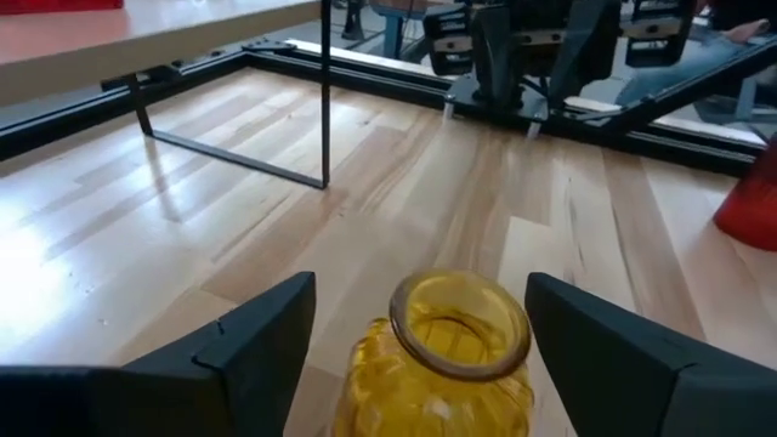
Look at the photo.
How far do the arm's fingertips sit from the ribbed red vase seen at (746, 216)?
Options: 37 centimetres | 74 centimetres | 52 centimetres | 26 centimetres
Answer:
37 centimetres
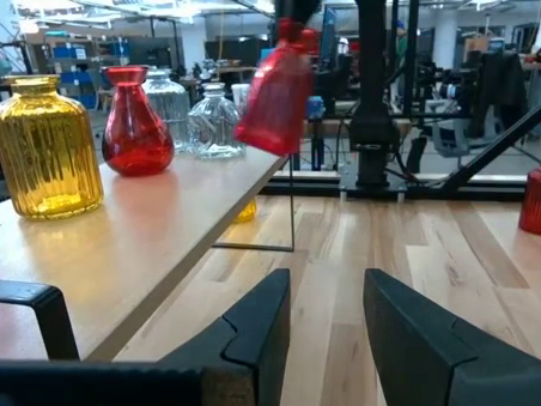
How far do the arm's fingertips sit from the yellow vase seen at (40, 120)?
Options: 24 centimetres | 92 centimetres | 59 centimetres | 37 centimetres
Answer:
24 centimetres
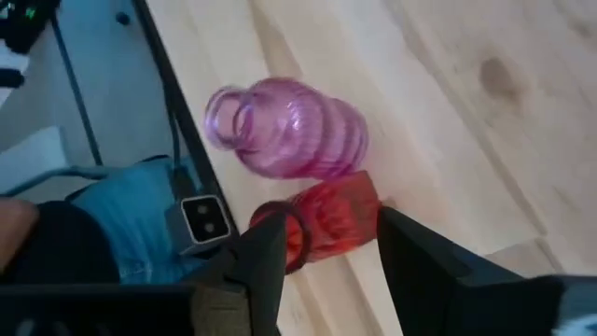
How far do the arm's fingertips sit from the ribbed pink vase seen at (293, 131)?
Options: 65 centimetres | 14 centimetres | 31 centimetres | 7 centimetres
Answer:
7 centimetres
